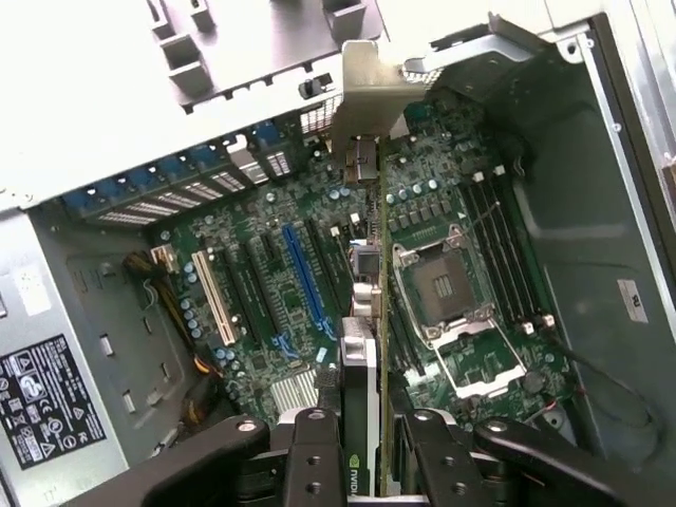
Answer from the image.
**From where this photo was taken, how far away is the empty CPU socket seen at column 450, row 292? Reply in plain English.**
Estimated at 38.2 centimeters.

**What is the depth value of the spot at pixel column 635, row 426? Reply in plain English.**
32.3 centimeters.

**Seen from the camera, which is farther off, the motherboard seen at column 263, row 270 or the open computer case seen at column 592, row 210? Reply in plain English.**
The motherboard, I'd say.

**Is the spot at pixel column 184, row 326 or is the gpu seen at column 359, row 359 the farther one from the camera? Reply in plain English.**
The spot at pixel column 184, row 326 is deeper.

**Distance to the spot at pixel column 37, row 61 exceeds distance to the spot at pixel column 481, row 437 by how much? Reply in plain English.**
The spot at pixel column 37, row 61 is farther by 28.2 centimeters.

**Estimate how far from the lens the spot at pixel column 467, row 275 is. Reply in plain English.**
The spot at pixel column 467, row 275 sits about 38.3 centimeters away.

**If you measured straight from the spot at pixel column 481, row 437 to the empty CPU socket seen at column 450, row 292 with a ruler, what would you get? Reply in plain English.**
It's about 29.2 centimeters.

